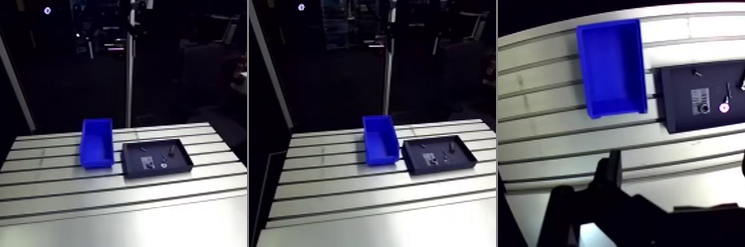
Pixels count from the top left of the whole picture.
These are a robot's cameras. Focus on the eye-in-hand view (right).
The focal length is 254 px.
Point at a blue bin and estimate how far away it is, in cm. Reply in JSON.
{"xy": [611, 65], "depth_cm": 46.5}
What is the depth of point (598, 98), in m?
0.484
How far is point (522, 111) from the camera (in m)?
0.487
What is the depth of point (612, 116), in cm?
50.2
